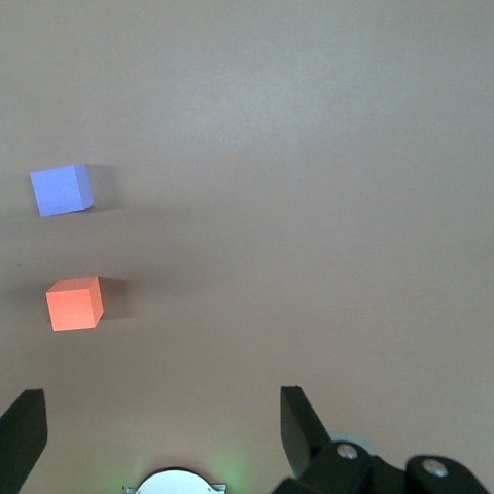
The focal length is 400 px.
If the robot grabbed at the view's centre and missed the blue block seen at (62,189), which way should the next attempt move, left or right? Left
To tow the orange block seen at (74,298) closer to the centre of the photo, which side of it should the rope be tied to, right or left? Right
